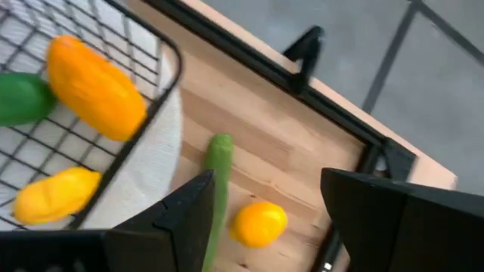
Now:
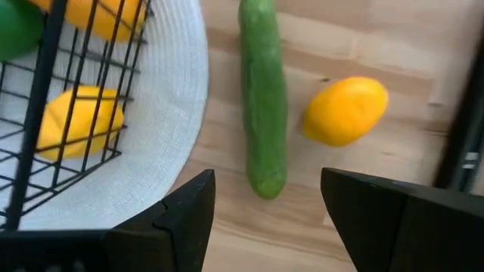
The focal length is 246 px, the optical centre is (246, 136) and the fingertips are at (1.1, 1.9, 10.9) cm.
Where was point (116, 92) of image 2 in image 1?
[101, 173]
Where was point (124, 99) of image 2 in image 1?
[106, 181]
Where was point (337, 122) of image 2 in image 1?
[253, 234]
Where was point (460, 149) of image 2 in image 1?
[322, 259]
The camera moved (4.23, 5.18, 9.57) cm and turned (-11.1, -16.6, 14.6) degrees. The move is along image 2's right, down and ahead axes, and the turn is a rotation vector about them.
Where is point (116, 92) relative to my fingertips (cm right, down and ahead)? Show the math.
Match in image 1: (101, 173)
Lens distortion: small
Without the rotation = (101, 173) rotated by (11.1, 16.6, -14.6) degrees = (193, 146)
Parallax in x = 193 − 116 = 77 px
Pixels from centre = 193 − 246 = -53 px
Depth = (focal length × move right − pixels from centre × move ahead) ÷ parallax = (246 × 4.23 − (-53) × 9.57) ÷ 77 = (1040.58 − (-507.21)) ÷ 77 = 1547.79 ÷ 77 = 20.1 cm
Right of the camera = (x − centre x) × depth ÷ focal length = (116 − 246) × 20.1 ÷ 246 = -10.6 cm
Down from the camera = (y − centre y) × depth ÷ focal length = (92 − 136) × 20.1 ÷ 246 = -3.6 cm
Offset = (right, down, depth) − fingertips = (-10.6, -3.6, 20.1) − (1.1, 1.9, 10.9) = (-11.7, -5.5, 9.2) cm
Between the fingers? no
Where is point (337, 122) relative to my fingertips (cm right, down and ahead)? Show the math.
Match in image 1: (253, 234)
Lens distortion: small
Without the rotation = (253, 234) rotated by (11.1, 16.6, -14.6) degrees = (343, 173)
Parallax in y = 173 − 122 = 51 px
Pixels from centre = 173 − 136 = 37 px
Depth = (focal length × move down − pixels from centre × move ahead) ÷ parallax = (246 × 5.18 − 37 × 9.57) ÷ 51 = (1274.28 − 354.09) ÷ 51 = 920.19 ÷ 51 = 18.0 cm
Right of the camera = (x − centre x) × depth ÷ focal length = (337 − 246) × 18.0 ÷ 246 = 6.7 cm
Down from the camera = (y − centre y) × depth ÷ focal length = (122 − 136) × 18.0 ÷ 246 = -1.0 cm
Offset = (right, down, depth) − fingertips = (6.7, -1.0, 18.0) − (1.1, 1.9, 10.9) = (5.6, -2.9, 7.1) cm
Between the fingers? no
